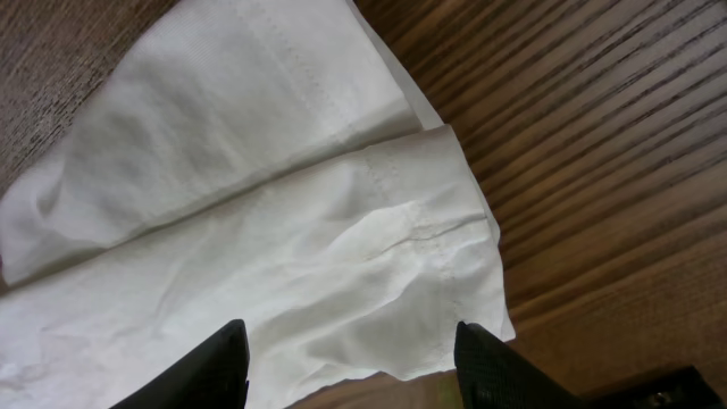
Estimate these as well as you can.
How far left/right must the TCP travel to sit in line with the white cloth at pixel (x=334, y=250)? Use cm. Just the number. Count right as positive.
-1

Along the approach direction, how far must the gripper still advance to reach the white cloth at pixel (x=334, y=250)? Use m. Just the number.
0.06

